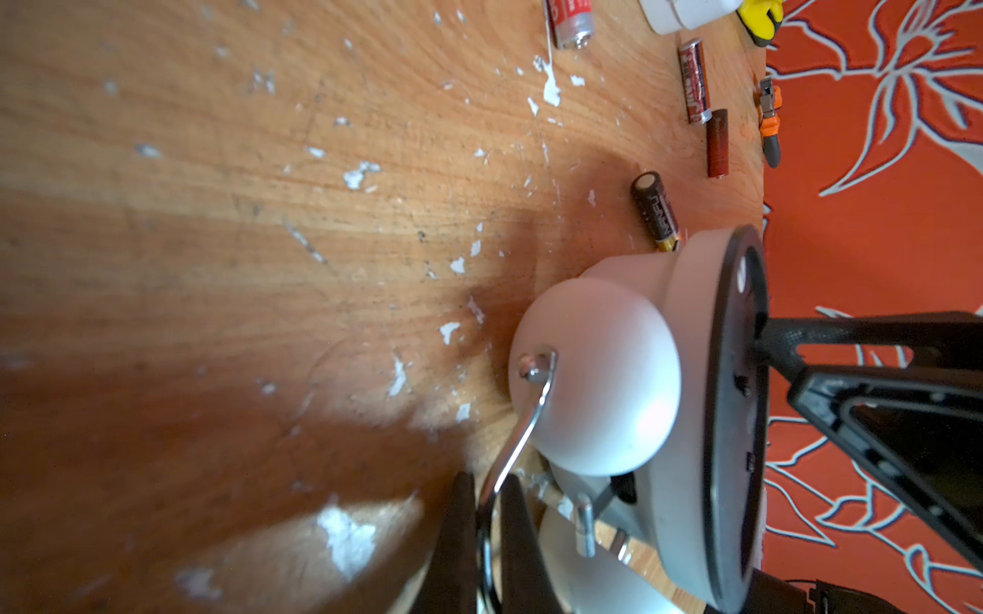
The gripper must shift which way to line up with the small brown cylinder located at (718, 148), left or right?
Right for the small brown cylinder located at (718, 148).
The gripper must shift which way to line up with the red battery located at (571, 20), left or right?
Right for the red battery located at (571, 20).
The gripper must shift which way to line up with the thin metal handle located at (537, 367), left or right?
Right for the thin metal handle located at (537, 367).
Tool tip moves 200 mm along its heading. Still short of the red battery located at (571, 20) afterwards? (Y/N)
N
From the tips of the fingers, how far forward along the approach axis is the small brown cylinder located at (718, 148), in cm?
About 23.4 cm.
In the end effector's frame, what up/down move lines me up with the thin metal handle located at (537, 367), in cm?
Go 3.3 cm up.
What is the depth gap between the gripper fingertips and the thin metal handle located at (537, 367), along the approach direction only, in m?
I'd say 0.010 m.
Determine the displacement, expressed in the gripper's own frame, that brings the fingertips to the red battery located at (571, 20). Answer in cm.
The gripper should go 2.5 cm right, 11.4 cm up and 8.3 cm forward.
